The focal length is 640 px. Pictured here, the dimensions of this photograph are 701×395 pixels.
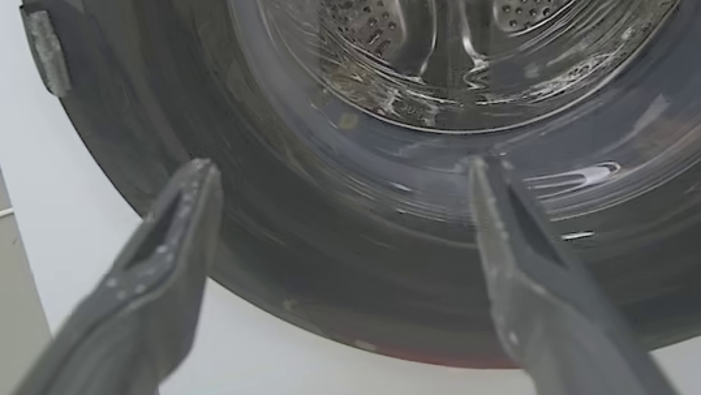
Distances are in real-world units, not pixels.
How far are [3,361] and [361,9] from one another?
23.93 inches

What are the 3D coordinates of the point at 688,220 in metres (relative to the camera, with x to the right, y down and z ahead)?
(0.204, 0.014, 0.381)

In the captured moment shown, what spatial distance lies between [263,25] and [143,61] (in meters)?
0.071

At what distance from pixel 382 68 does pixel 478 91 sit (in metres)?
0.070

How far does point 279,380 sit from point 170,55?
296mm

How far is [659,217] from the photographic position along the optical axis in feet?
1.268

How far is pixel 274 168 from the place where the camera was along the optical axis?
1.287 ft

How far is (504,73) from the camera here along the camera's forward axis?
16.76 inches

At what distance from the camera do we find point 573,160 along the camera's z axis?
415 millimetres

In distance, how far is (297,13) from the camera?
1.232 ft

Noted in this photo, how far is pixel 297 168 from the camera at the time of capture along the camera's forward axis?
1.304 ft

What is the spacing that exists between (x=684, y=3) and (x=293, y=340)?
0.358 m

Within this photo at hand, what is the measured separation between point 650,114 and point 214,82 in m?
0.267

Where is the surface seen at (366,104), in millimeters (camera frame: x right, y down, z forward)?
(12, -62, 417)

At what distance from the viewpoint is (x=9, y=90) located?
0.377m

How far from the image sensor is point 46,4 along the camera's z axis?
31.4 centimetres

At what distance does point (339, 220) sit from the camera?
1.346 feet

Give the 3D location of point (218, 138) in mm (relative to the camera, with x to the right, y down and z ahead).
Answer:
(-77, -35, 375)
